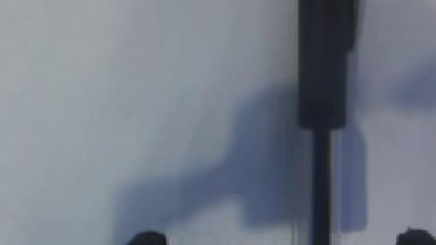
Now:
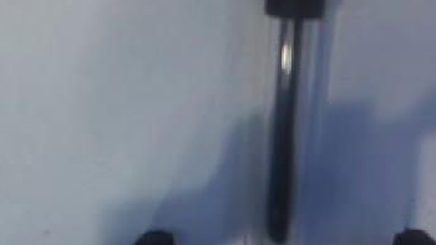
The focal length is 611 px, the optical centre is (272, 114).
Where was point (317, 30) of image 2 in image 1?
[340, 133]
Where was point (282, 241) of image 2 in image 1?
out of view
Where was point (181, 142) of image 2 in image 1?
[236, 234]
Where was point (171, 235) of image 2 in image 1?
moved
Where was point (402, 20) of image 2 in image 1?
[408, 119]
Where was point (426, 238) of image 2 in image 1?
on the gripper
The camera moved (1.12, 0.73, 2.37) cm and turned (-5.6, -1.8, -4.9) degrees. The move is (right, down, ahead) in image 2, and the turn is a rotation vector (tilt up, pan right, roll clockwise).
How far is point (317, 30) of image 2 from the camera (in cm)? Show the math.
In image 1: (340, 133)
Lens distortion: small
Without the rotation = (340, 133) rotated by (5.6, 1.8, 4.9) degrees = (360, 80)
Parallax in y = 80 - 30 = 50 px
Pixels from centre = 80 - 114 = -34 px
Depth = (focal length × move down - pixels from centre × move ahead) / parallax = (611 × 0.73 - (-34) × 2.37) / 50 = (446.03 - (-80.58)) / 50 = 526.61 / 50 = 10.5 cm
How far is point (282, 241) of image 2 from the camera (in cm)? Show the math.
In image 1: out of view, so can't triangulate
Depth ≈ 11.6 cm
